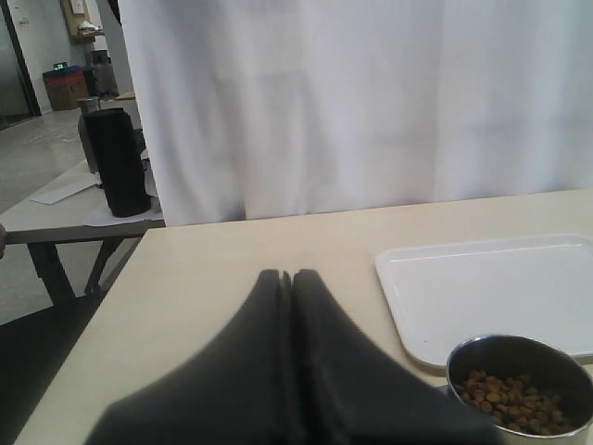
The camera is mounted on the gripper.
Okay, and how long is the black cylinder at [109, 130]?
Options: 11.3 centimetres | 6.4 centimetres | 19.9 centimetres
19.9 centimetres
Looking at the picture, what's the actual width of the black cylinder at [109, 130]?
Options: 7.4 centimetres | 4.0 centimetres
7.4 centimetres
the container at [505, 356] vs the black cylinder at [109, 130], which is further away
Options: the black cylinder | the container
the black cylinder
